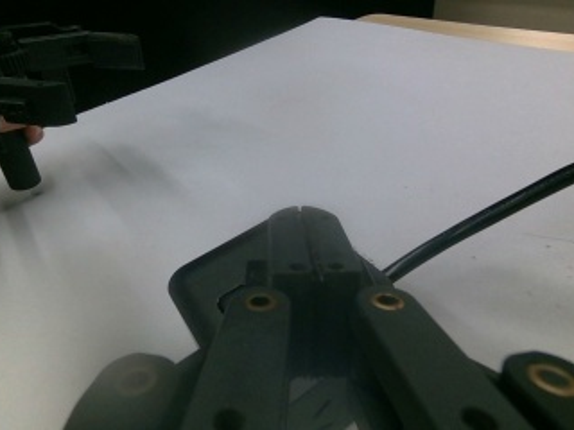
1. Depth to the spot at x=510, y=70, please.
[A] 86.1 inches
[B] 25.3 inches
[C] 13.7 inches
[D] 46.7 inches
[C] 13.7 inches
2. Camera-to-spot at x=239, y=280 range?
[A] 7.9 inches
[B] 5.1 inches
[B] 5.1 inches
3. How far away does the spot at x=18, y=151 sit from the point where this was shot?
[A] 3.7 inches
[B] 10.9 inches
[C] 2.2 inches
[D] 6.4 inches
[B] 10.9 inches
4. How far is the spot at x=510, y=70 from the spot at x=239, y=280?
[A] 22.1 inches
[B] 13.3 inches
[B] 13.3 inches
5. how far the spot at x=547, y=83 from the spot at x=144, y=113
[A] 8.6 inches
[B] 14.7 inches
[B] 14.7 inches
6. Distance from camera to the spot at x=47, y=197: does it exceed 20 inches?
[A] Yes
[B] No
[B] No
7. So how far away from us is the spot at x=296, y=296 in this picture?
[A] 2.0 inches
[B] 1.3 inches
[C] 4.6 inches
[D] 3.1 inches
[D] 3.1 inches
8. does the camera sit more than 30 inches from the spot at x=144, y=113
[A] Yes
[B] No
[B] No
